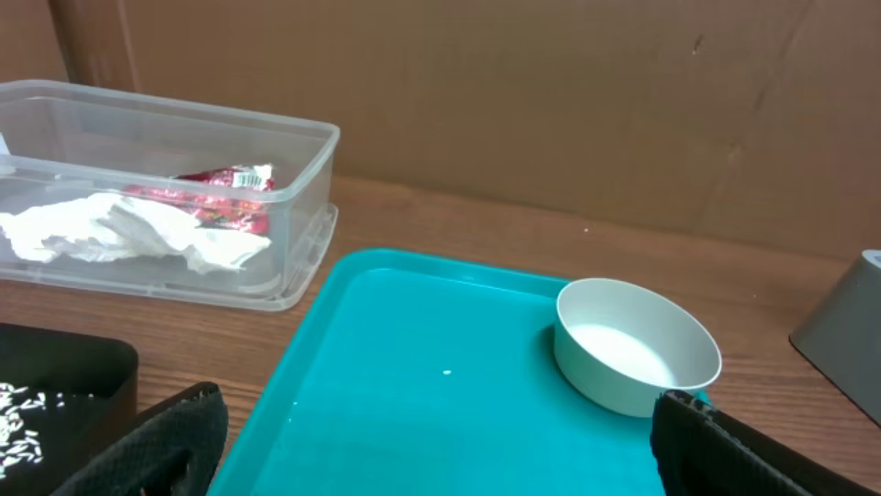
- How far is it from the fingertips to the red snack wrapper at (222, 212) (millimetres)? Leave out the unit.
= 281
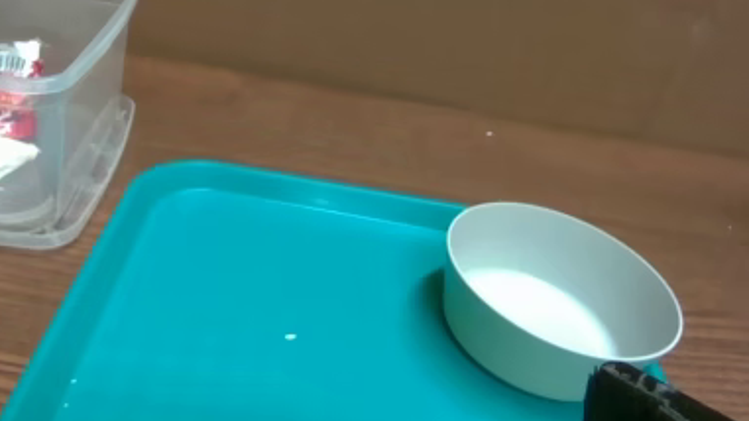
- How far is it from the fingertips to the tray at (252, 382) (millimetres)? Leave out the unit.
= 216
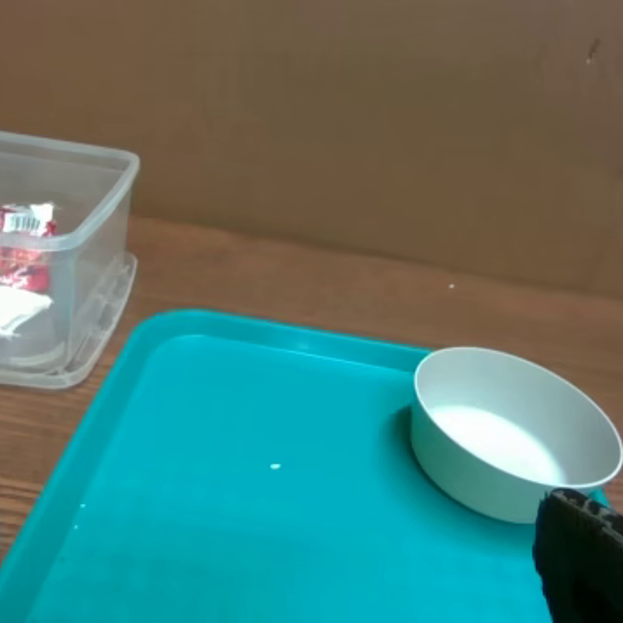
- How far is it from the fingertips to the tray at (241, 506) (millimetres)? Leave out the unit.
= 216
